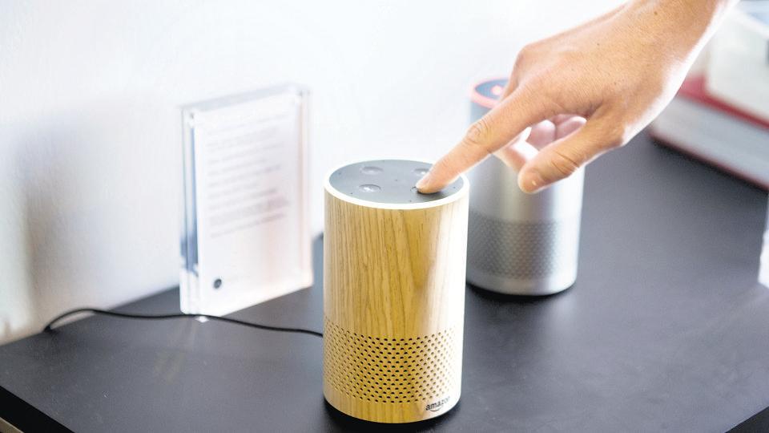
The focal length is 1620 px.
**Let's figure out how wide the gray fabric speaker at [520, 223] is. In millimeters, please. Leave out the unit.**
88

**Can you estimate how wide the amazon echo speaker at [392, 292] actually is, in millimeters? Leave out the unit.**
89

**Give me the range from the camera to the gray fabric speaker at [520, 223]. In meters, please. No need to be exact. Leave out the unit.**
1.21

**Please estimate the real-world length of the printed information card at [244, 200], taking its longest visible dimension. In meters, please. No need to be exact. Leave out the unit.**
0.16

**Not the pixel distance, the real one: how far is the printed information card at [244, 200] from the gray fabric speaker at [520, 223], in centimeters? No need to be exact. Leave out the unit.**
21

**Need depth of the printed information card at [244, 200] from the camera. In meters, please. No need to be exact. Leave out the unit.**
1.17

